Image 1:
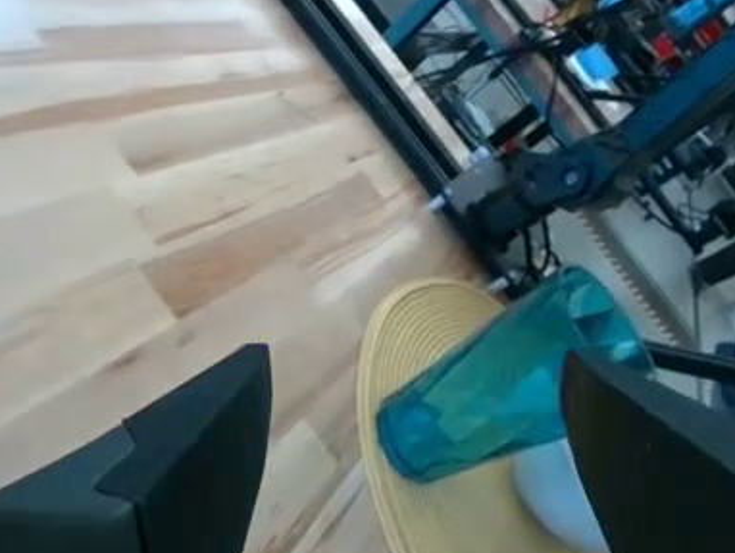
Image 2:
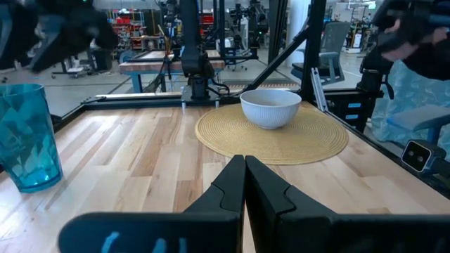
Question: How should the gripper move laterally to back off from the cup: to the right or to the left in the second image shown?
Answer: right

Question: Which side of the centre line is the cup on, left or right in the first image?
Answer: right

